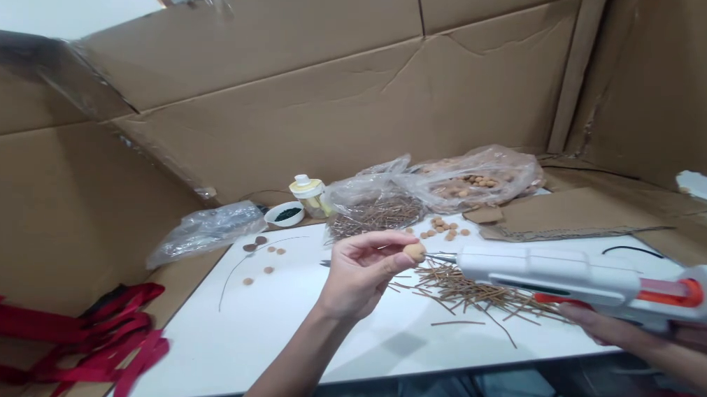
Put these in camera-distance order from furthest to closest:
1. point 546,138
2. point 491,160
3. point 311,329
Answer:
1. point 546,138
2. point 491,160
3. point 311,329

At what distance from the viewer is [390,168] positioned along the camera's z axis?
2.004 ft

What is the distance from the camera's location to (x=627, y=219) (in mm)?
352

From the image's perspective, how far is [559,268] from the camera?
0.315ft

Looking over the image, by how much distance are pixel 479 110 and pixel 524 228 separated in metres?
0.429

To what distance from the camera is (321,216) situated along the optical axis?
0.684 metres

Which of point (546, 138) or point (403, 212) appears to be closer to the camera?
point (403, 212)

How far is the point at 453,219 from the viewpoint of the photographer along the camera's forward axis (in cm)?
49.8

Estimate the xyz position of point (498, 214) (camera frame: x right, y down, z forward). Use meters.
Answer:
(0.306, 0.046, 0.445)

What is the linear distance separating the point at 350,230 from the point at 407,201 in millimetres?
170

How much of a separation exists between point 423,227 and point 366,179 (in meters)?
0.199

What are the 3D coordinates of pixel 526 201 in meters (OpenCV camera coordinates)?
(0.397, 0.010, 0.478)

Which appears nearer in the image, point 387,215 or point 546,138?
point 387,215

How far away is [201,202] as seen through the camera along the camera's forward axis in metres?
0.836

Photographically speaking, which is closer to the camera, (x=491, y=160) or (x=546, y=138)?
(x=491, y=160)

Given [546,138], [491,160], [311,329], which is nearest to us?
[311,329]

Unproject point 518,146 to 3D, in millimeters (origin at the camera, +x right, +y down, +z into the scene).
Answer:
(508, -213, 647)

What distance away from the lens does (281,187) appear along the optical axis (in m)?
0.779

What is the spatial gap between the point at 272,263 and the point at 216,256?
206 mm

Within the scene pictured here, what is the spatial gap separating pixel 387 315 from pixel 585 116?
0.782 metres

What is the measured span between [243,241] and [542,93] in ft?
3.151

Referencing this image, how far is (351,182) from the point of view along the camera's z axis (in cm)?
51.8

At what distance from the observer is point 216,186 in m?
0.797
